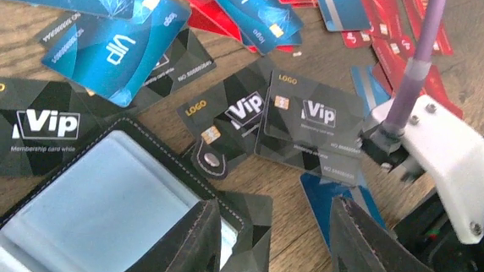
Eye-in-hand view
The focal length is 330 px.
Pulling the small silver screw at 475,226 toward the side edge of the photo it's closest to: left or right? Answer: right
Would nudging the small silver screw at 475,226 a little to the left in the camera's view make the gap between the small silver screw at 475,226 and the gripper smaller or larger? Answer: smaller
